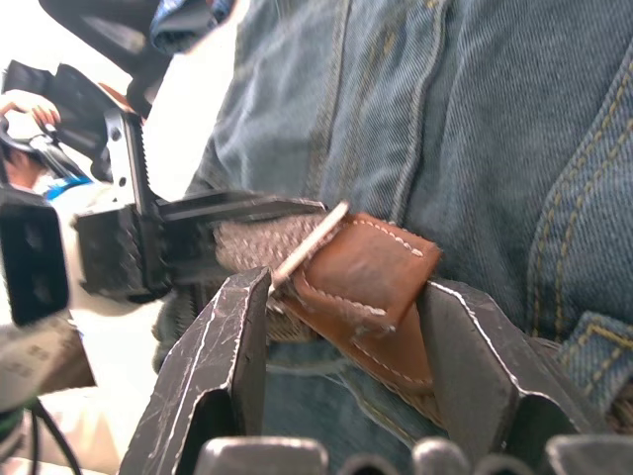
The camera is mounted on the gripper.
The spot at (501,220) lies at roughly 11 centimetres from the camera.
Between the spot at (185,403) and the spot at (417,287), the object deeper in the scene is the spot at (417,287).
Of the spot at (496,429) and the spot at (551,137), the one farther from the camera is the spot at (551,137).
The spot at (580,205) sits 10 centimetres from the camera.
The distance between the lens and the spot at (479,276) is 11 centimetres.
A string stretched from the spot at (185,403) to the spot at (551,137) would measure 12 centimetres.
